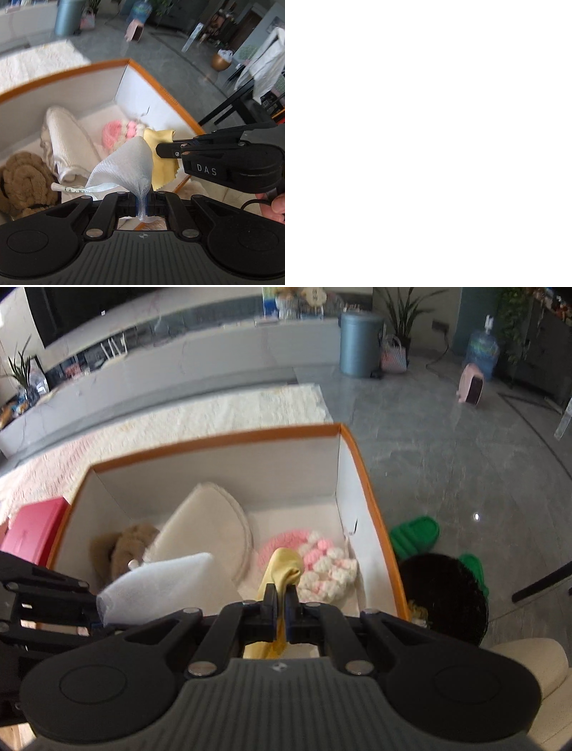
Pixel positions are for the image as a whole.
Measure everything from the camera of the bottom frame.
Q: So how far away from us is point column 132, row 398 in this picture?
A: 1.44 m
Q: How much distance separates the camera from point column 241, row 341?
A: 1.27 m
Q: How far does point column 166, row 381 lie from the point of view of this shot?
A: 1.40 m
